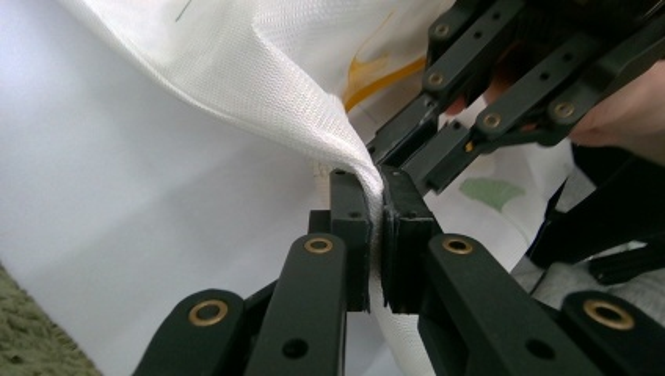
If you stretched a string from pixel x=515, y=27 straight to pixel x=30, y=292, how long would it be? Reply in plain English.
The distance separating pixel x=515, y=27 and pixel x=30, y=292 is roughly 20.6 cm.
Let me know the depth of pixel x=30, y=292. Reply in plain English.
Measured from the camera, pixel x=30, y=292 is 12.1 cm away.
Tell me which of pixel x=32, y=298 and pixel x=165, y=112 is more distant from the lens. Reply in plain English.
As for pixel x=32, y=298 and pixel x=165, y=112, the farther away is pixel x=165, y=112.
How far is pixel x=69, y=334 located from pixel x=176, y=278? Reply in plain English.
The distance from pixel x=69, y=334 to pixel x=176, y=278 is 3.8 cm.
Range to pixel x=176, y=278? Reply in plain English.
In this image, the depth of pixel x=176, y=278 is roughly 14.2 cm.
